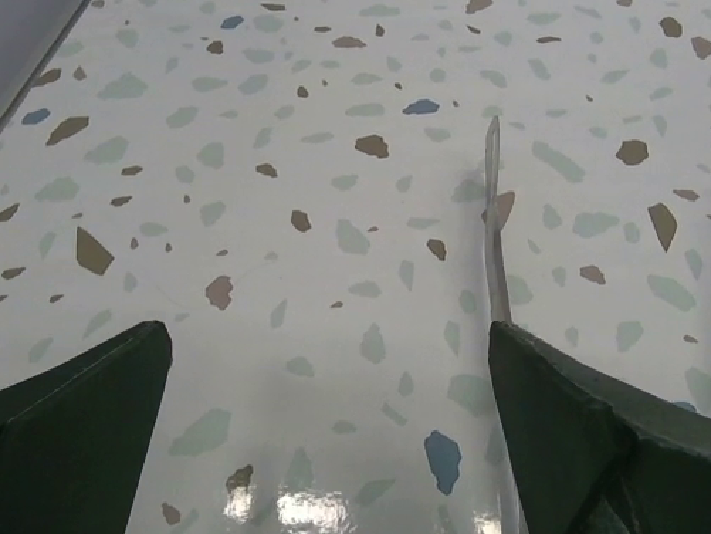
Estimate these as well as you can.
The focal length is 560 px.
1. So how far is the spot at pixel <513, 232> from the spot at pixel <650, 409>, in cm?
roughly 16.8 centimetres
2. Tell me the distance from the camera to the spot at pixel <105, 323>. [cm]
roughly 23.9 centimetres
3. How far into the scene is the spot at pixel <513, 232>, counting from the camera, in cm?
roughly 25.2 centimetres
